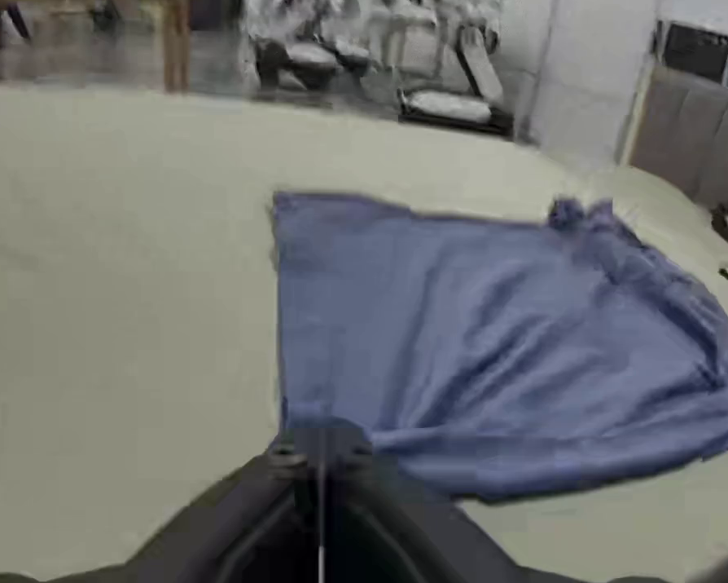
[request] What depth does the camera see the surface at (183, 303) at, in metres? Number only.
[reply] 0.378
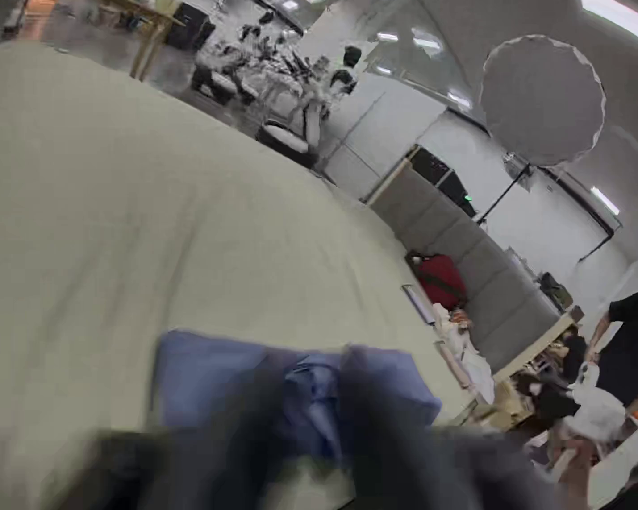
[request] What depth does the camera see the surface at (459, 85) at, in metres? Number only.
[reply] 6.532
